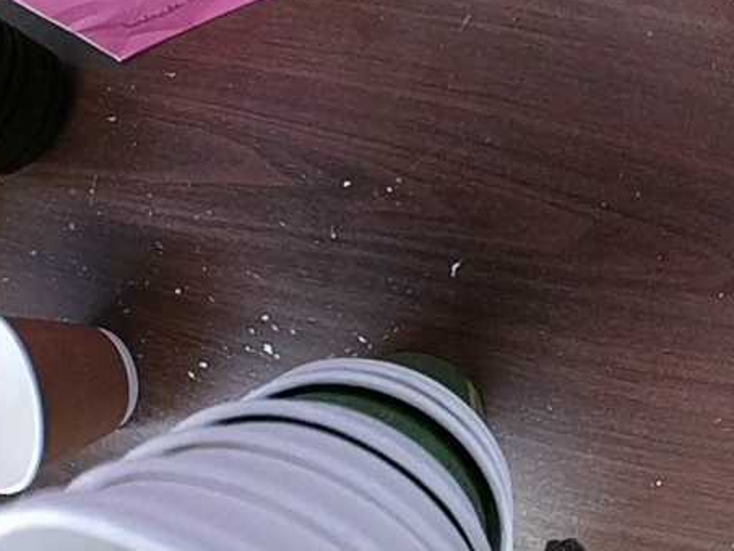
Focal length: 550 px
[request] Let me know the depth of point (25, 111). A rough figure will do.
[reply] 27 cm.
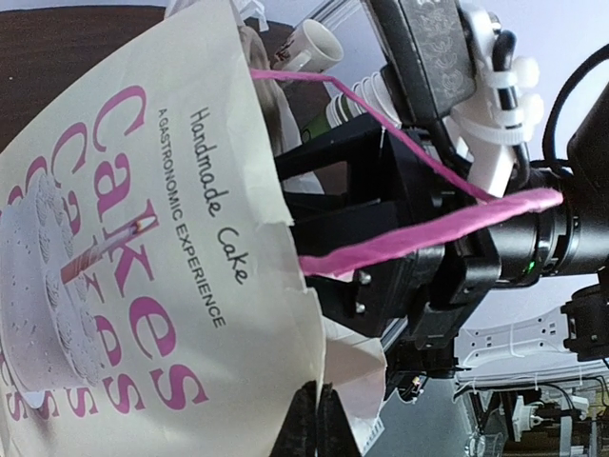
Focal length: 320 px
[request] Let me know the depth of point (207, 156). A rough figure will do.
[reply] 9 cm.
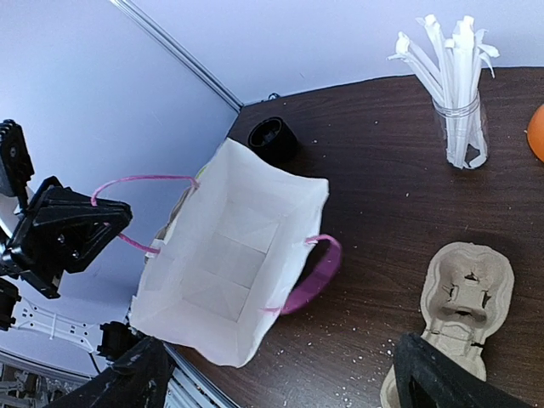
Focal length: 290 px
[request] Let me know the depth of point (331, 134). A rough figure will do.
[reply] 58 cm.
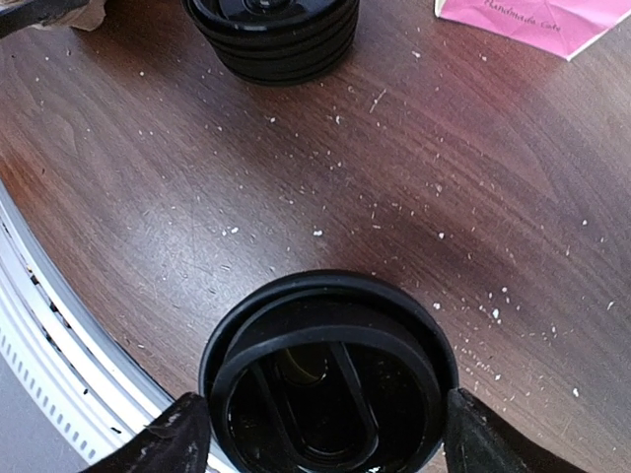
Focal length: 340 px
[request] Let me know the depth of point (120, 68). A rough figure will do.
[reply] 21 cm.
